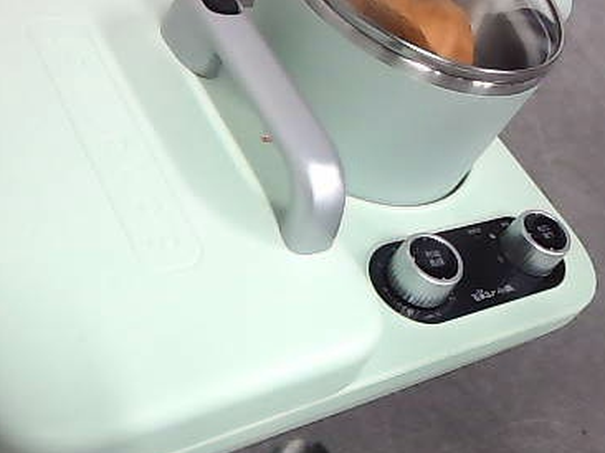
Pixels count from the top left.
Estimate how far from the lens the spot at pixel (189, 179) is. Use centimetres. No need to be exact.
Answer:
approximately 33 cm
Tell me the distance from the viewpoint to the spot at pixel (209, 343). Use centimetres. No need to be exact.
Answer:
approximately 28 cm
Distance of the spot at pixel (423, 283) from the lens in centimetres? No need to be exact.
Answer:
approximately 35 cm
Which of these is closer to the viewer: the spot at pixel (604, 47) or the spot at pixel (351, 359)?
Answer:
the spot at pixel (351, 359)
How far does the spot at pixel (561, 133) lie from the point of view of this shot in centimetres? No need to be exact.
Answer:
approximately 64 cm
